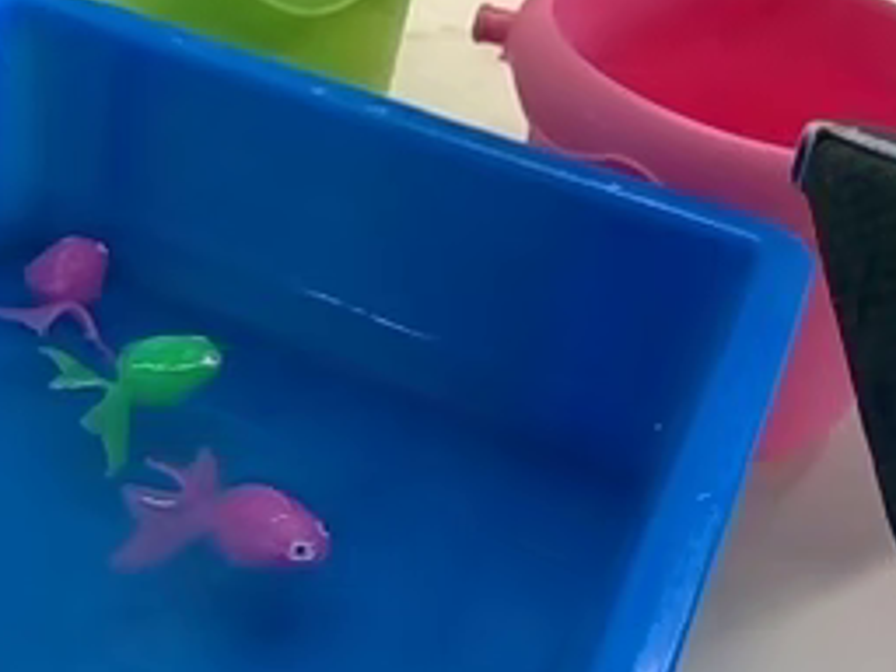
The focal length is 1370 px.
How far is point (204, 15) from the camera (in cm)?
33.3
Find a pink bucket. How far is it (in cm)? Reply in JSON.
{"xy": [677, 71], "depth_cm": 35.2}
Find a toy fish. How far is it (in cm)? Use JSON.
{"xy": [64, 274], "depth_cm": 32.4}
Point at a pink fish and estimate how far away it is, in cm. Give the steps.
Position in the image: (264, 533)
Edges: (131, 511), (309, 511)
Span in pixels = 309 − 131 = 178 px
Real span ≈ 3.6 cm
Depth = focal length × real span / span in pixels = 1370 × 3.6 / 178 = 27.7 cm
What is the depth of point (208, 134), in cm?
30.4
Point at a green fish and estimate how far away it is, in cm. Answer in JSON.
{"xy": [155, 369], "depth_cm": 29.1}
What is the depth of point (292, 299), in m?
0.311
